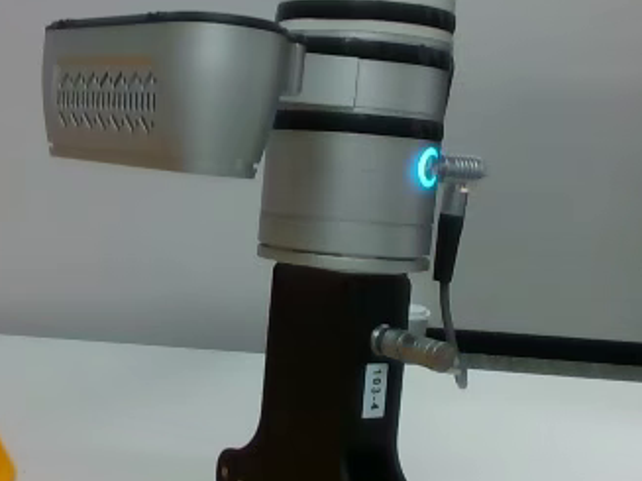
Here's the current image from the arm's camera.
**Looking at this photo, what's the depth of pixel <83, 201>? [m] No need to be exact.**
0.78 m or so.

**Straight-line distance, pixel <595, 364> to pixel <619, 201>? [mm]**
409 mm or so.

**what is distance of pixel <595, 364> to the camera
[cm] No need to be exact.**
Estimated at 281 cm.

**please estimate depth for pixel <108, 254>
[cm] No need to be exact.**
It's roughly 79 cm from the lens.

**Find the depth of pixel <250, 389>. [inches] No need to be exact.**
Somewhere near 28 in.

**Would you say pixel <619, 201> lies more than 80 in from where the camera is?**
Yes.

